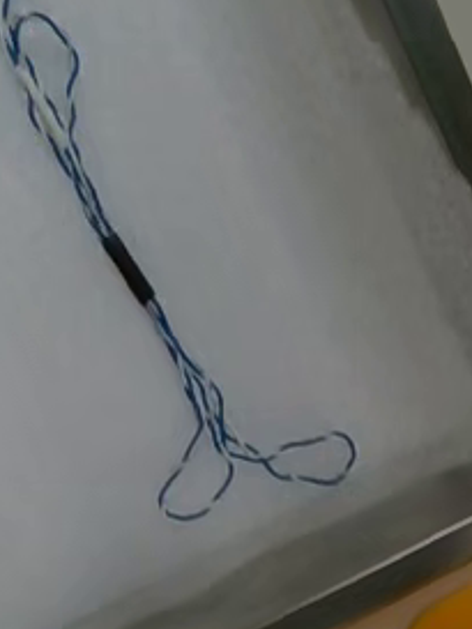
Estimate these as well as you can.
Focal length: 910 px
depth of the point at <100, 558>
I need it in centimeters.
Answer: 25.2 centimeters.
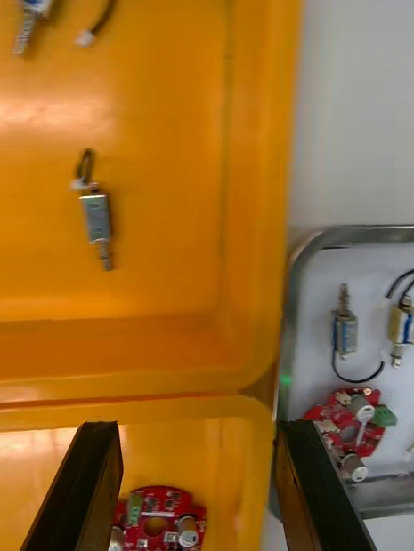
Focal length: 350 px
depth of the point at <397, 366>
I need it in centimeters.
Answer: 29.1 centimeters.
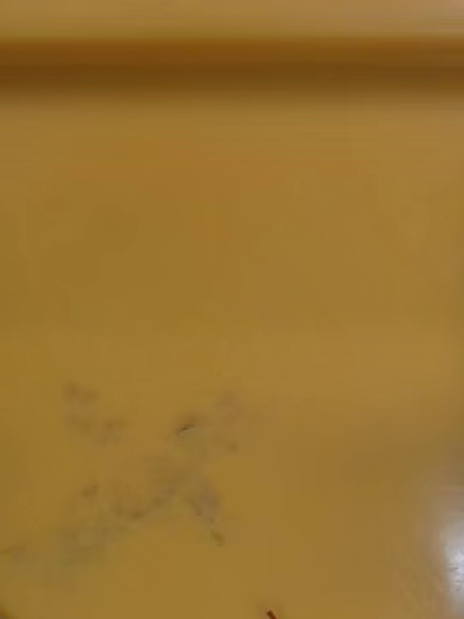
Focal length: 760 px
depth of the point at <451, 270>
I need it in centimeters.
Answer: 23.2 centimeters.
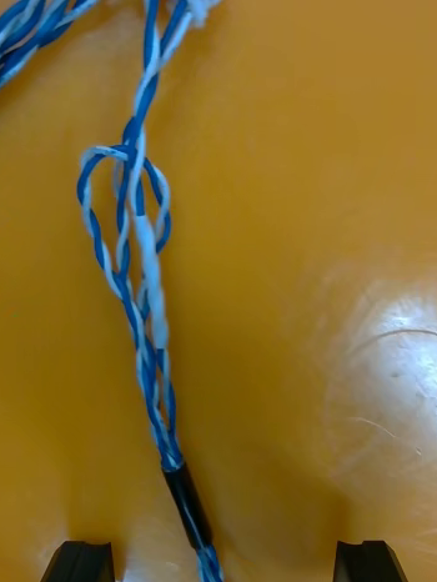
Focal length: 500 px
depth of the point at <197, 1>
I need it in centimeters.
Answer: 7.6 centimeters.
